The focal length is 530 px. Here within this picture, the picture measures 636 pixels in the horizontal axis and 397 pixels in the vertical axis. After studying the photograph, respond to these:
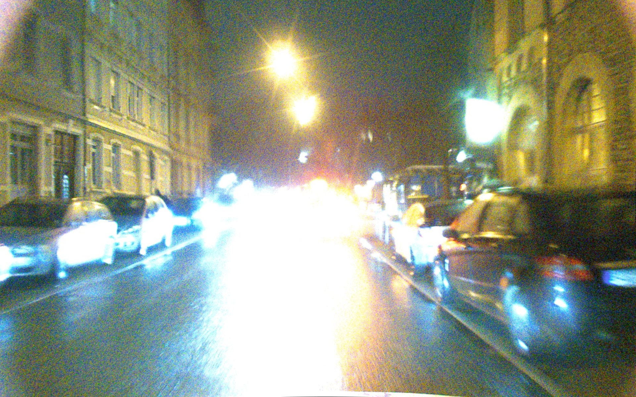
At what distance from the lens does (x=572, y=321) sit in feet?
13.8

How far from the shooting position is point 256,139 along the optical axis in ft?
203

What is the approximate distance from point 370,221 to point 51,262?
1353 cm

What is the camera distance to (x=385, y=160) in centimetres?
5180

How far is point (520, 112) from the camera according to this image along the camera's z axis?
15255mm

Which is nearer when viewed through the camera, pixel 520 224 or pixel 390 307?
pixel 520 224

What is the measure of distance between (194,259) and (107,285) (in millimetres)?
3848

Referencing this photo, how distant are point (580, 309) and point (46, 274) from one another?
8.42 meters

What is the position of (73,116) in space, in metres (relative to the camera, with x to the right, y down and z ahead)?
(-9.53, -2.87, 20.36)

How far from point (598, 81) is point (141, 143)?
23.9 m

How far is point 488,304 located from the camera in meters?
6.45

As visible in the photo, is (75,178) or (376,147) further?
(376,147)

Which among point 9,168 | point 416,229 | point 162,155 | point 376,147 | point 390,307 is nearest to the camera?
point 390,307

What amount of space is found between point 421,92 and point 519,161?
18.9 metres

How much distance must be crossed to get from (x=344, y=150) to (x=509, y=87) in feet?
154

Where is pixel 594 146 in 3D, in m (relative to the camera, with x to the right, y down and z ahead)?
(6.38, -1.10, 12.56)

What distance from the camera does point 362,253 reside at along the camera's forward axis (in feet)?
47.8

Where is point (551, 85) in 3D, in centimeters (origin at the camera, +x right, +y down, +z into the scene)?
(554, -254, 1299)

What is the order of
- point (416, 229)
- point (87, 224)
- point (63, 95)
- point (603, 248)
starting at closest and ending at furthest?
1. point (603, 248)
2. point (416, 229)
3. point (87, 224)
4. point (63, 95)

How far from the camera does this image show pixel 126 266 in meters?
12.3

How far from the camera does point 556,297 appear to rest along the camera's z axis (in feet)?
15.2

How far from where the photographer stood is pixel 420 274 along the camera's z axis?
32.2 ft

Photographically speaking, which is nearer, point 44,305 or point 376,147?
point 44,305
